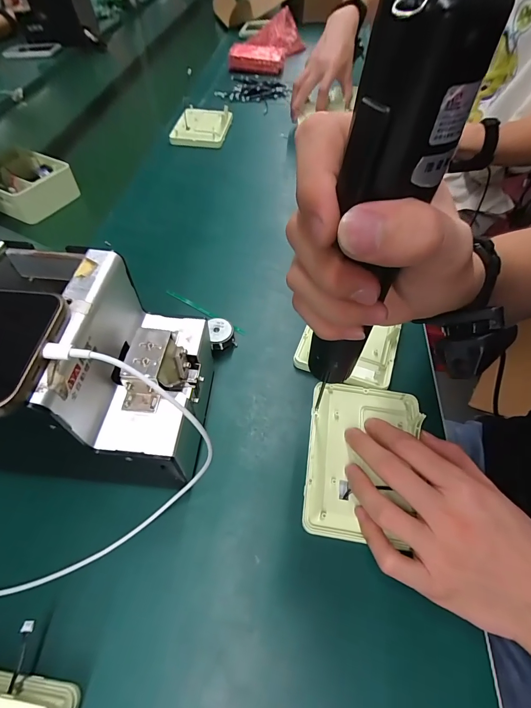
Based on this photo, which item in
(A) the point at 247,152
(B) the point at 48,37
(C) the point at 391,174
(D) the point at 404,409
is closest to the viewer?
(C) the point at 391,174

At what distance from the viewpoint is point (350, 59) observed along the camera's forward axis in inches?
24.85

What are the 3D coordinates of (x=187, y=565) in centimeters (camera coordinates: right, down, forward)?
(-5.8, 15.9, 25.6)

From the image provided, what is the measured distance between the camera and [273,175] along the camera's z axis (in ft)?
1.953

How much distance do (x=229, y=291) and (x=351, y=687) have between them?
0.376m

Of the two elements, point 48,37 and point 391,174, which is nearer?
point 391,174

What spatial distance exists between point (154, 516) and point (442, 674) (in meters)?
0.224

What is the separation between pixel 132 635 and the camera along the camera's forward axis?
23.4 centimetres

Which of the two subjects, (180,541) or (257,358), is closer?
(180,541)

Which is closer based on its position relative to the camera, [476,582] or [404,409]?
[476,582]

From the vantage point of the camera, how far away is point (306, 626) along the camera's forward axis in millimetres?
240

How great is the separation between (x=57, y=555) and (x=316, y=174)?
0.312 meters

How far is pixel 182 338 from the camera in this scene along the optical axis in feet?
0.941

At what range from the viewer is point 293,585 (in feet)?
0.833

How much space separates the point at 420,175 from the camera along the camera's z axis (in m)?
0.123

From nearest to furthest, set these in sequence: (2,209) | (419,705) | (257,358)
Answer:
(419,705), (257,358), (2,209)

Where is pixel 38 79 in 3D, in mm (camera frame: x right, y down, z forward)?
(-669, -810, 1009)

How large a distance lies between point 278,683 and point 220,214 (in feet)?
1.706

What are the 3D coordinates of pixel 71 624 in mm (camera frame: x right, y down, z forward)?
(-136, 188, 239)

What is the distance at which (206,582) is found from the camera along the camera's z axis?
0.252 meters

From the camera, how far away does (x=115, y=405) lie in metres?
0.248

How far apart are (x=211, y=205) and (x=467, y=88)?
47.1 cm

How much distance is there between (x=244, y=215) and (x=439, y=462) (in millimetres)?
424
